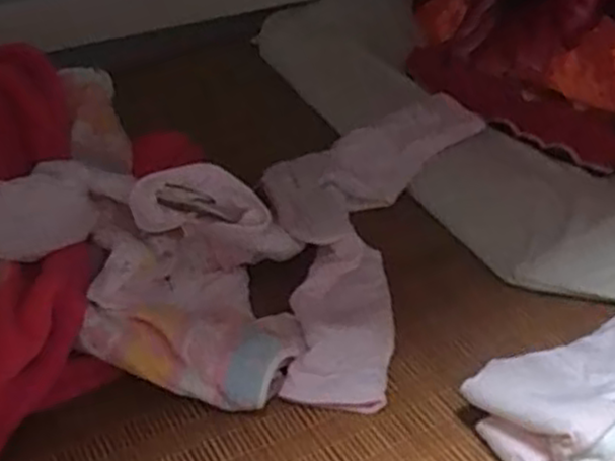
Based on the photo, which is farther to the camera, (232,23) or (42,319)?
(232,23)

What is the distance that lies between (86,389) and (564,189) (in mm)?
638

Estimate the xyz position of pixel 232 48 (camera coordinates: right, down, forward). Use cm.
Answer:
(-13.5, -32.4, 135.2)

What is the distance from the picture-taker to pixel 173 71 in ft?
4.350

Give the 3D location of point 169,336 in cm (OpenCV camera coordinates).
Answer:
(-13.4, 10.3, 72.1)

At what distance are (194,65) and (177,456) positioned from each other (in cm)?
82.2

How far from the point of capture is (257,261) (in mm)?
878

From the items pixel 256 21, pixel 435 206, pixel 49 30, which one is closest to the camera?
pixel 435 206

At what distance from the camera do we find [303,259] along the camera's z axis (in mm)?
860

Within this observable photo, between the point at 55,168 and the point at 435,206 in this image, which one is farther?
the point at 435,206

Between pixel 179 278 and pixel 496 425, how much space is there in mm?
363

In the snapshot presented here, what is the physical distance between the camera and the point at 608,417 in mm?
634

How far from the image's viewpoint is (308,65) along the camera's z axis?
1.451 meters

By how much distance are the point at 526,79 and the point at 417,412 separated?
54.0 centimetres

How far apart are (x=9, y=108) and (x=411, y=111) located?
0.549 meters

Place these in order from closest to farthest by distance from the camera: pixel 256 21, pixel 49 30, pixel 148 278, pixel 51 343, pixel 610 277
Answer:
pixel 51 343
pixel 148 278
pixel 610 277
pixel 49 30
pixel 256 21

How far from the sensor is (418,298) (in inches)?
34.70

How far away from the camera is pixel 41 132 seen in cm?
88.3

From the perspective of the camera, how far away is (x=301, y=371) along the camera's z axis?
29.45 inches

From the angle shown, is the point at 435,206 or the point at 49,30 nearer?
the point at 435,206

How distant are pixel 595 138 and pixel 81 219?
698 millimetres

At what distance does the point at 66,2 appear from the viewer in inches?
48.22

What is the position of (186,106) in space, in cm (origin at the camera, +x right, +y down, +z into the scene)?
(-22.0, -22.5, 137.1)
